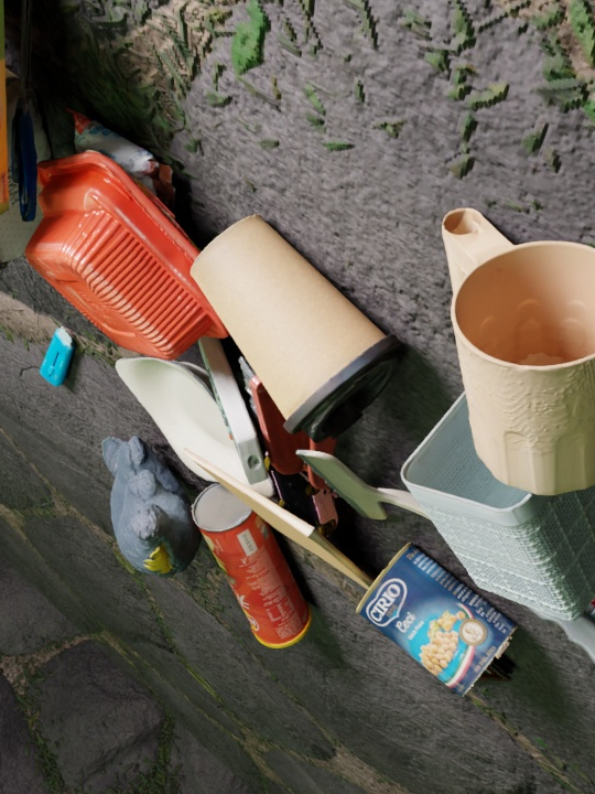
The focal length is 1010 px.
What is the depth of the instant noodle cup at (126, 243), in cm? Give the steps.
Opposite edges: (38, 164), (224, 337)
Actual span parallel to the image plane ≈ 19.1 cm
Apparent span = √((224 − 38)² + (337 − 164)²) = 254 px
Depth = focal length × actual span / apparent span = 1010 × 19.1 / 254 = 75.9 cm
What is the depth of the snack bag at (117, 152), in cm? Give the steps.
Opposite edges: (74, 128), (174, 188)
Actual span parallel to the image plane ≈ 8.4 cm
Apparent span = √((174 − 74)² + (188 − 128)²) = 117 px
Depth = focal length × actual span / apparent span = 1010 × 8.4 / 117 = 72.5 cm
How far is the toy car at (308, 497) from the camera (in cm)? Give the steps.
Opposite edges: (268, 468), (338, 516)
Actual span parallel to the image plane ≈ 7.5 cm
Apparent span = √((338 − 268)² + (516 − 468)²) = 85 px
Depth = focal length × actual span / apparent span = 1010 × 7.5 / 85 = 89.1 cm
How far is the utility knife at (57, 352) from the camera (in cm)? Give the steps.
Opposite edges: (68, 331), (48, 382)
Actual span parallel to the image plane ≈ 6.4 cm
Apparent span = √((68 − 48)² + (382 − 331)²) = 55 px
Depth = focal length × actual span / apparent span = 1010 × 6.4 / 55 = 117.5 cm
